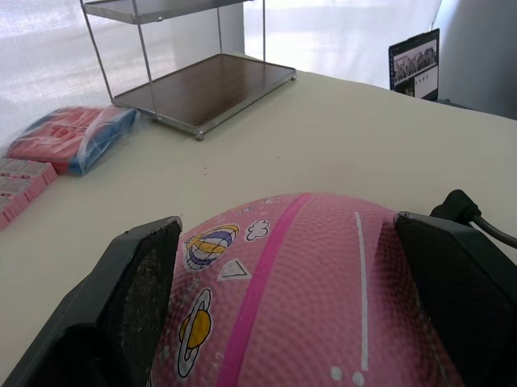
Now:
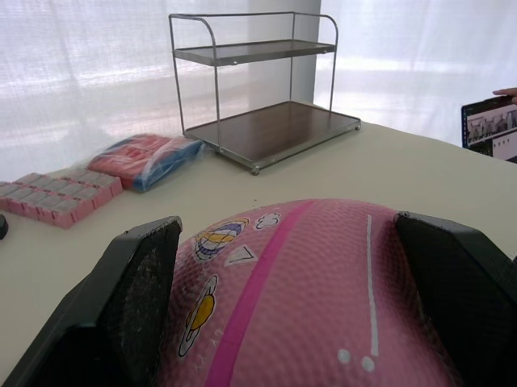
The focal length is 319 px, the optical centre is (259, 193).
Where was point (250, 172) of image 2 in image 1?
[194, 139]
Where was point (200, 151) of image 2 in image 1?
[136, 121]
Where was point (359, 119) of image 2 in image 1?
[294, 69]
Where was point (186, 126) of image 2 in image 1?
[114, 94]
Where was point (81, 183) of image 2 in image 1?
[5, 175]
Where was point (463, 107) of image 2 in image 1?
[390, 48]
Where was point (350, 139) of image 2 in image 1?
[287, 91]
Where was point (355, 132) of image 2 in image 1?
[291, 83]
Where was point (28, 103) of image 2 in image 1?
out of view
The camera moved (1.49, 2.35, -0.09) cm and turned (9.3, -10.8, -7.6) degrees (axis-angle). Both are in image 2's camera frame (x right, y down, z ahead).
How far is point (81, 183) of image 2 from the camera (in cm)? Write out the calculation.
In image 1: (5, 175)
Lens distortion: too large to triangulate
Depth by eye ~ 45.9 cm
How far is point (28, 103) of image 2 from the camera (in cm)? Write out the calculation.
In image 1: out of view, so can't triangulate
Depth by eye ~ 55.6 cm
